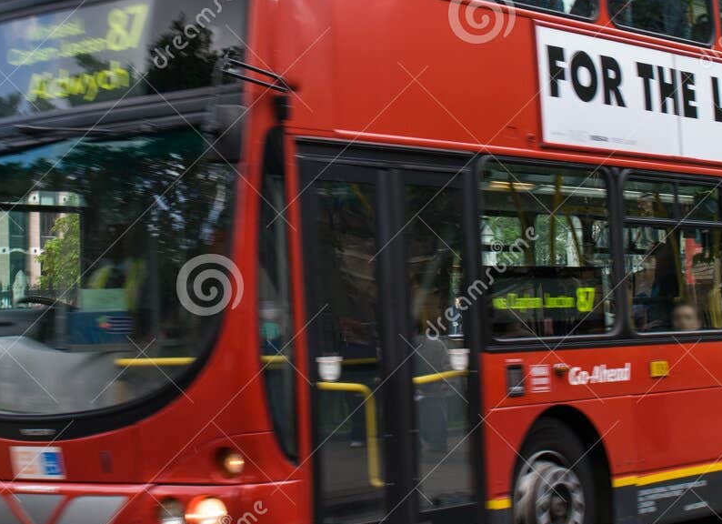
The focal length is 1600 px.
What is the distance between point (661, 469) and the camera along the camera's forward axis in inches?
390

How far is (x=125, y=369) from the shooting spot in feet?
23.5

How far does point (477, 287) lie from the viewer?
8480 millimetres

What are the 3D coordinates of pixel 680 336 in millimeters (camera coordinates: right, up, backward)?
(2009, -464, -10124)

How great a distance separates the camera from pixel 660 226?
9.97 m

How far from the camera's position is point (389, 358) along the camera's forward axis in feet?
25.7

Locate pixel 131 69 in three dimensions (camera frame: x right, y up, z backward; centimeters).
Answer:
(-107, 90, -742)

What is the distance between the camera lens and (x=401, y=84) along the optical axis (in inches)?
319

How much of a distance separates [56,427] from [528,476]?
9.02 feet

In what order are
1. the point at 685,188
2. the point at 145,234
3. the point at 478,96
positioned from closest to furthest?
1. the point at 145,234
2. the point at 478,96
3. the point at 685,188

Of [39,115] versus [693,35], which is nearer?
[39,115]

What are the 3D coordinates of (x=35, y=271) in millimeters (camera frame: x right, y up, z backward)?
(-1523, -44, -7482)

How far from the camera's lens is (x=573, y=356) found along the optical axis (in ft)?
30.0

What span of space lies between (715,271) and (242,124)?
447 cm

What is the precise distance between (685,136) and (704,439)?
6.38 feet

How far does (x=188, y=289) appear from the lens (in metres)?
7.11

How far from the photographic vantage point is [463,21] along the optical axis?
338 inches

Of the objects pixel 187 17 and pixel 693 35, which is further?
pixel 693 35

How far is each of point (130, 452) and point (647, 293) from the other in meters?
3.97

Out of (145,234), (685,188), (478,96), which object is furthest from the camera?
(685,188)

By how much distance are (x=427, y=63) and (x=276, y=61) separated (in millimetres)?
1219

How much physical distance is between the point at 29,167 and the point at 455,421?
8.18 ft

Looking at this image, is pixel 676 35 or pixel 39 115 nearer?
pixel 39 115
